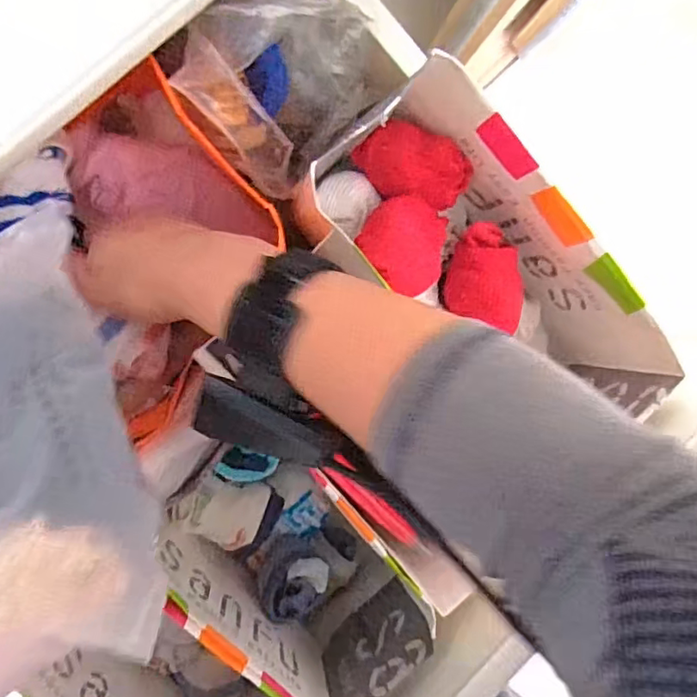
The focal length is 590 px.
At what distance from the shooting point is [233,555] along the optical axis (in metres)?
0.44

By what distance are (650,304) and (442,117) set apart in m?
1.10

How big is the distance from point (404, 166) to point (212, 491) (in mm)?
264

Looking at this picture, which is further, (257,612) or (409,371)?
(257,612)

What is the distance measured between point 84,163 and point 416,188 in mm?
232

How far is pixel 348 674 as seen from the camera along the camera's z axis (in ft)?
1.27

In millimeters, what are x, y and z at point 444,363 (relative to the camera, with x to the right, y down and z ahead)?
(35, 6, 216)

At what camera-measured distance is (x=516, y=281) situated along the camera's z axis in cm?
41.5

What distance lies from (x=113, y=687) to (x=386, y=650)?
17.7 centimetres

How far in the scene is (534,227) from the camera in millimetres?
408

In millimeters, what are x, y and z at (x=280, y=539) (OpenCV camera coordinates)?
(-52, 145, 446)

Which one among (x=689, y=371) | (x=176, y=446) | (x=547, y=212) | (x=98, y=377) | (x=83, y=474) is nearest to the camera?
(x=83, y=474)

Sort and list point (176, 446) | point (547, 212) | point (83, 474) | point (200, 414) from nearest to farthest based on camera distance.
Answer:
point (83, 474) → point (200, 414) → point (176, 446) → point (547, 212)

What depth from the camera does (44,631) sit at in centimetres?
18.6

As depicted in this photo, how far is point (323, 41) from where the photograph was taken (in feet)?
1.24

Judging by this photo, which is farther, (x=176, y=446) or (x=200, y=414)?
(x=176, y=446)

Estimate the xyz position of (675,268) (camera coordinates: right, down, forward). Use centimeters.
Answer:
(67.4, -16.6, 121.5)

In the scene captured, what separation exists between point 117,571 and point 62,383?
74 millimetres

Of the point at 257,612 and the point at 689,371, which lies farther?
the point at 689,371

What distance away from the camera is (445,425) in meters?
0.22

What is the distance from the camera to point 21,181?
0.37m

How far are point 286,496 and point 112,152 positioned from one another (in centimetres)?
27.9

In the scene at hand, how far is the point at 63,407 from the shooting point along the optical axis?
0.22 meters
